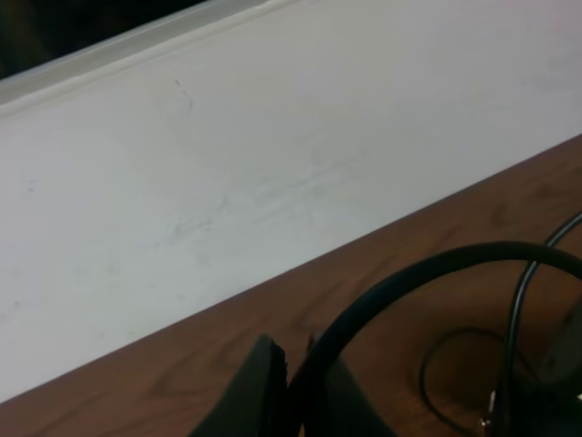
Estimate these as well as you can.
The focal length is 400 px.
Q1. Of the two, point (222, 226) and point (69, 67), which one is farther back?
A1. point (222, 226)

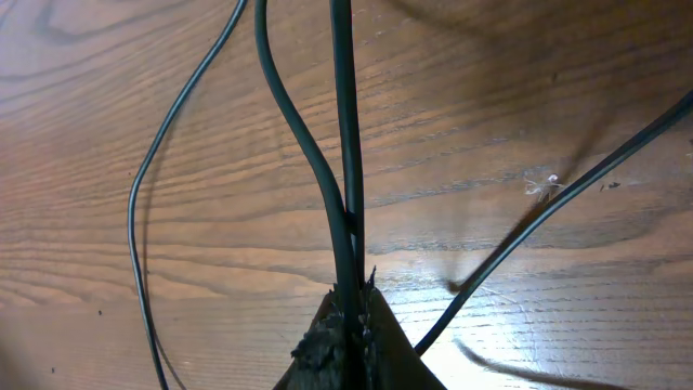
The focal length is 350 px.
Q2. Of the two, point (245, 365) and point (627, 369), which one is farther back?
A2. point (245, 365)

